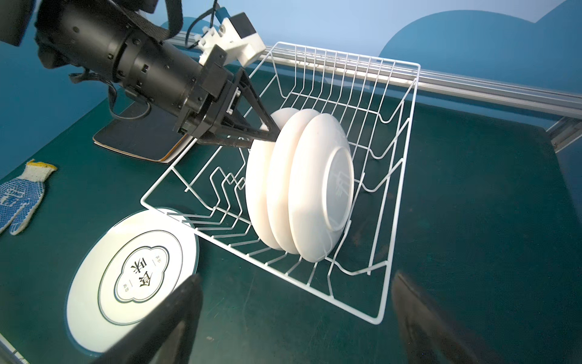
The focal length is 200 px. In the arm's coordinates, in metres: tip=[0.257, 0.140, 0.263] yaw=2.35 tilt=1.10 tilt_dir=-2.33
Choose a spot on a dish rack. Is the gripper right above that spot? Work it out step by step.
Dish rack: at (338, 277)
Spot straight below the gripper: (300, 312)
Offset right in the image ≈ 0.061 m
Offset up in the image ≈ 0.043 m
Image right, in the arm's axes = (cos(yaw), sin(yaw)) = (cos(2.35), sin(2.35)) = (-0.703, 0.711)
Image up, in the arm's axes = (-sin(yaw), cos(yaw)) = (-0.711, -0.703)
Move = offset right × image right + offset up × image up = 0.061 × (-0.703, 0.711) + 0.043 × (-0.711, -0.703) = (-0.073, 0.013) m
Target = tip + move = (0.257, 0.140) + (-0.073, 0.013) = (0.184, 0.153) m
Distance to move = √((-0.073)² + 0.013²) = 0.074 m
Lined up (within 0.02 m)? 0.074 ≥ 0.02, so no
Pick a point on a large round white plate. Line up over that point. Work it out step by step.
Large round white plate: at (142, 258)
Spot straight below the gripper: (300, 312)
Offset right in the image ≈ -0.271 m
Offset up in the image ≈ 0.075 m
Image right, in the arm's axes = (cos(yaw), sin(yaw)) = (cos(2.35), sin(2.35)) = (-0.703, 0.711)
Image up, in the arm's axes = (-sin(yaw), cos(yaw)) = (-0.711, -0.703)
Move = offset right × image right + offset up × image up = -0.271 × (-0.703, 0.711) + 0.075 × (-0.711, -0.703) = (0.137, -0.245) m
Target = tip + move = (0.257, 0.140) + (0.137, -0.245) = (0.394, -0.105) m
Distance to move = √(0.137² + (-0.245)²) = 0.281 m
Lined up before moving (within 0.02 m)? 0.281 ≥ 0.02, so no
